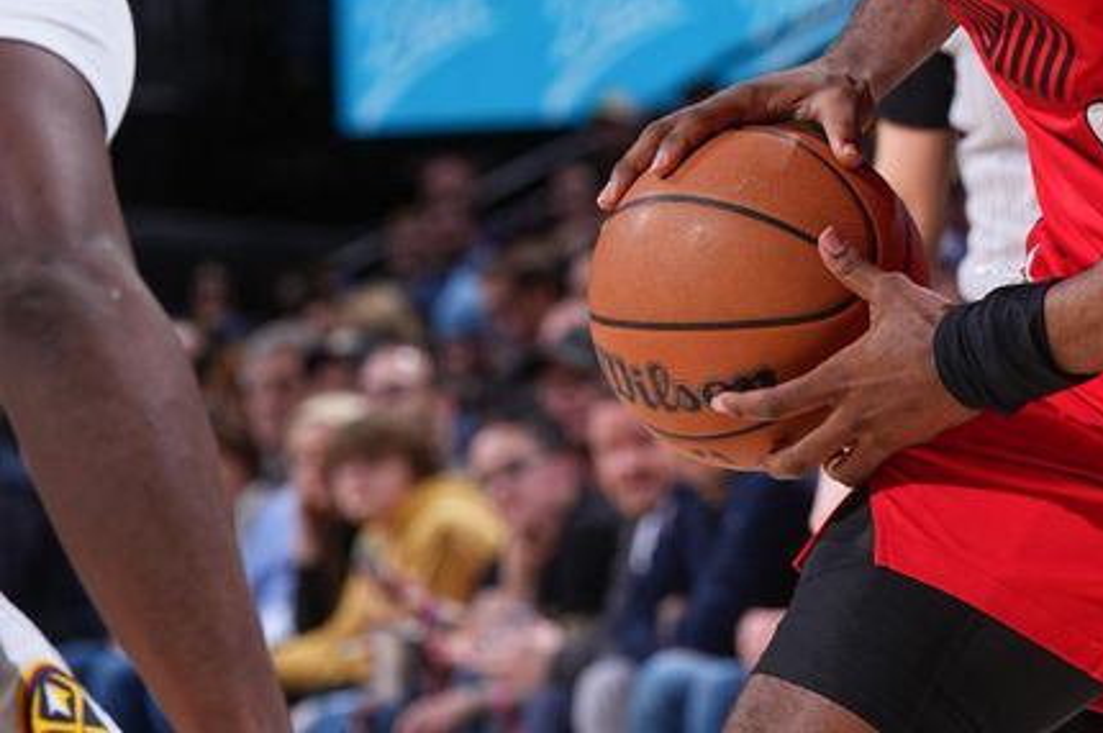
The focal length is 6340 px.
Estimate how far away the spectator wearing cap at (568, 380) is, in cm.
1638.0
